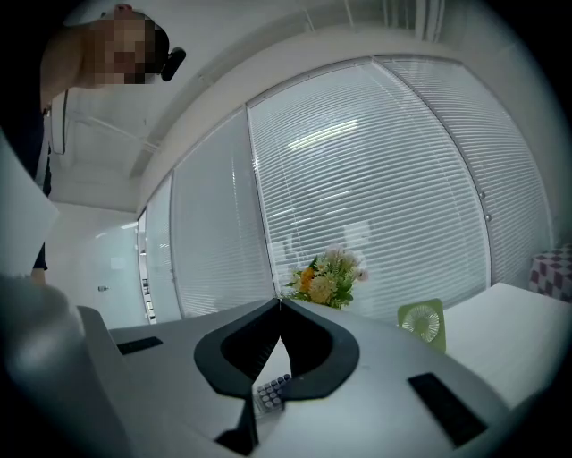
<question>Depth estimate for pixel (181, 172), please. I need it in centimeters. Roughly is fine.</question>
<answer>It's about 105 centimeters away.</answer>
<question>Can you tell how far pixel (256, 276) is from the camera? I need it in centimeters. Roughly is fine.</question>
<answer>Looks like 66 centimeters.</answer>
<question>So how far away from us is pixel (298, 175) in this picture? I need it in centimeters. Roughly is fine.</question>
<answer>Depth: 60 centimeters.</answer>
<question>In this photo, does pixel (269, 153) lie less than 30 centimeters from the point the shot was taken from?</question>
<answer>no</answer>
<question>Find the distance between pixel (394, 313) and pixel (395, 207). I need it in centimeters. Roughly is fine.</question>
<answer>Just about 42 centimeters.</answer>
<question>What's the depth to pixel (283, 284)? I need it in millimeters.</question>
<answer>Looks like 597 millimeters.</answer>
